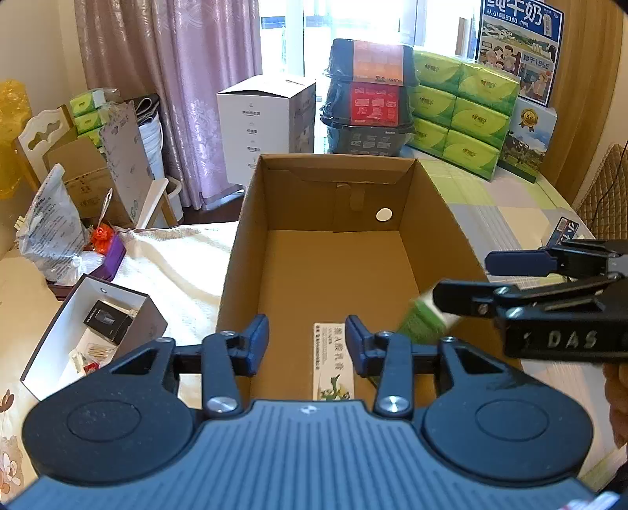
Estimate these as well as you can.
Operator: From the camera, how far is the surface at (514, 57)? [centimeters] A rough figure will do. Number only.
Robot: 45
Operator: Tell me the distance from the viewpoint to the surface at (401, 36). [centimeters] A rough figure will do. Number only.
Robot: 129
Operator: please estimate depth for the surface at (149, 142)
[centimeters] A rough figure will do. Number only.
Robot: 116
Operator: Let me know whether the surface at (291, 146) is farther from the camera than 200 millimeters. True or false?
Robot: true
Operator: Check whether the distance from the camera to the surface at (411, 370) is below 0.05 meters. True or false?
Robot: false
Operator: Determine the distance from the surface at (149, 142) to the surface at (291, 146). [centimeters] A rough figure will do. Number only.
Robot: 105
